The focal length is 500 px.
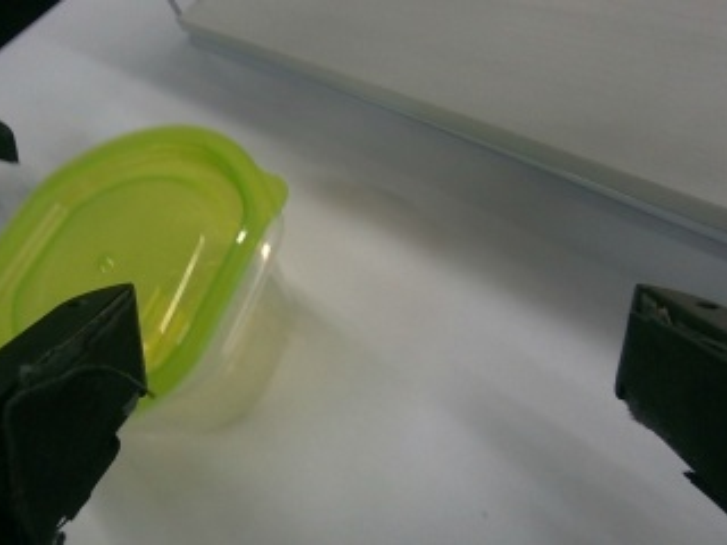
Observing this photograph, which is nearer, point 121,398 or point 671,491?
point 121,398

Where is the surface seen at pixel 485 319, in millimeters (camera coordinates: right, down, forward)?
(40, 15, 165)

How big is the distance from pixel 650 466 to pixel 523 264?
6.9cm

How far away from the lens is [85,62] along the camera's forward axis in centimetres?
34.2

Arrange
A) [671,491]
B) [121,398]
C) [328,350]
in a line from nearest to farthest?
[121,398] → [671,491] → [328,350]

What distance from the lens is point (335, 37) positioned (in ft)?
0.80

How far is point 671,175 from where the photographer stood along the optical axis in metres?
0.15

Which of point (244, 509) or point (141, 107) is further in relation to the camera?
point (141, 107)

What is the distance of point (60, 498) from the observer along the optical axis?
0.06m

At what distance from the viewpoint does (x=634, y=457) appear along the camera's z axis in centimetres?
13.5

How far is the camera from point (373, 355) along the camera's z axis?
170mm

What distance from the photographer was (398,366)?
16.5cm

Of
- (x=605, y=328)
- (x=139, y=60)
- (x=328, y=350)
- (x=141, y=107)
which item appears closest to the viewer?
(x=605, y=328)

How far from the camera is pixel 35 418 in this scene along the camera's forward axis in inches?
2.31

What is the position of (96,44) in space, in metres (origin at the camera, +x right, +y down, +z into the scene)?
(-0.197, -0.169, 0.351)

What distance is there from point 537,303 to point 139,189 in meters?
0.14

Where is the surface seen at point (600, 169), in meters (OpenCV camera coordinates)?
(0.077, -0.034, 0.165)

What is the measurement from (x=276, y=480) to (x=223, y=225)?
0.08 meters

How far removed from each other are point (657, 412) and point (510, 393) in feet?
0.23

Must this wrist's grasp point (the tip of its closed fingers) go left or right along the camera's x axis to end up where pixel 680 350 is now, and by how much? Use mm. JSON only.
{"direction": "right", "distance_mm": 46}

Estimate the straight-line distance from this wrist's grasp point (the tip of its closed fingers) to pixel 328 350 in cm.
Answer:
6.8

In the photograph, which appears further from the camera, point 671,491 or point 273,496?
point 273,496

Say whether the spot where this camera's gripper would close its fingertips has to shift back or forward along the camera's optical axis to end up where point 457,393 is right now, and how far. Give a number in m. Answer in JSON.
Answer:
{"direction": "forward", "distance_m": 0.043}

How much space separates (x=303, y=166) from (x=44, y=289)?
0.385 feet

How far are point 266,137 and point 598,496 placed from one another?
0.658 feet

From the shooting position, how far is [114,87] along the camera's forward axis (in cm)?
31.2

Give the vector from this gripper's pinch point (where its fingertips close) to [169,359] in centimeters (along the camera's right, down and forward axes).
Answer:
(-5.2, 1.6, 1.1)
